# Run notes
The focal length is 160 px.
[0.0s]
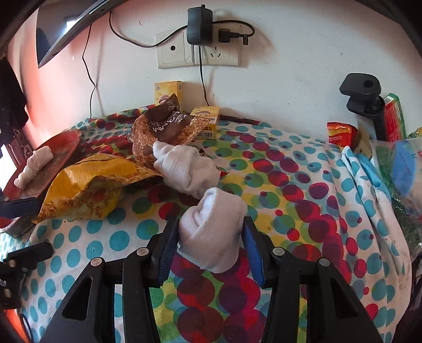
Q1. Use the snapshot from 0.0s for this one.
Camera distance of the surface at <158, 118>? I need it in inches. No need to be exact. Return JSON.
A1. {"result_in": 8}

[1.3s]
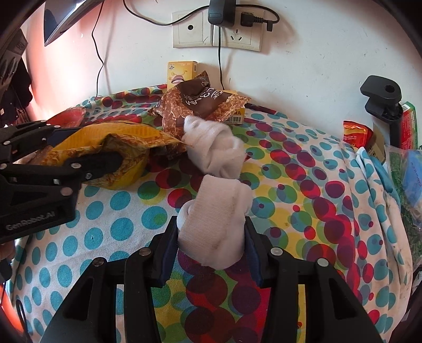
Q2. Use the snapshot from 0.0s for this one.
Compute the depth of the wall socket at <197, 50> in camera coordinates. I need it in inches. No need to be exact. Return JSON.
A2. {"result_in": 9}

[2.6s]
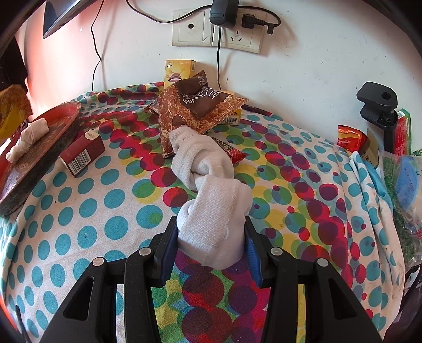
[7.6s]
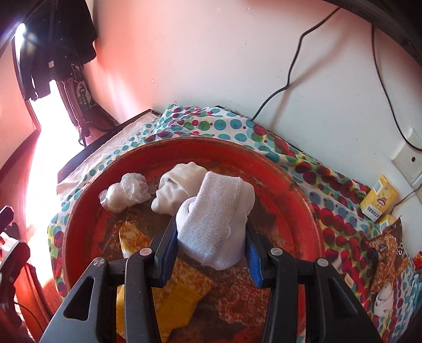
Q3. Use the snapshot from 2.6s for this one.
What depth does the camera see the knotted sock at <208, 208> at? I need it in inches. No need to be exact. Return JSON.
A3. {"result_in": 4}

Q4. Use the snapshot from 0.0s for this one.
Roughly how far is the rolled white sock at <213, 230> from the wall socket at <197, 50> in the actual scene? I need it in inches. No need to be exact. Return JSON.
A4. {"result_in": 12}

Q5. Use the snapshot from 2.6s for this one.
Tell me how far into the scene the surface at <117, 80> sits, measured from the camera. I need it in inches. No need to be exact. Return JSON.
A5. {"result_in": 13}

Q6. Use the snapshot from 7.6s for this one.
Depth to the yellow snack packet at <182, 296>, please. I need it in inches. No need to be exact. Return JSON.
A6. {"result_in": 5}

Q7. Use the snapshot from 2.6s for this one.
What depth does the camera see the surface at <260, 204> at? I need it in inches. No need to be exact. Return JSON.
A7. {"result_in": 6}

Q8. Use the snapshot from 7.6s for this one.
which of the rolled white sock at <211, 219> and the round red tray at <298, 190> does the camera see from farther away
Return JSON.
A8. {"result": "round red tray"}

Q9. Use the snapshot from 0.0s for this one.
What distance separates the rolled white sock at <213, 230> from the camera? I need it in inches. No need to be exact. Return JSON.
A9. {"result_in": 4}

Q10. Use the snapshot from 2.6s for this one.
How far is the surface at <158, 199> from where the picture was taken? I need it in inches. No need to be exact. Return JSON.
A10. {"result_in": 6}

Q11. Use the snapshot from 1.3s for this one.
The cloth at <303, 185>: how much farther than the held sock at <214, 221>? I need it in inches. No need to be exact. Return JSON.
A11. {"result_in": 3}

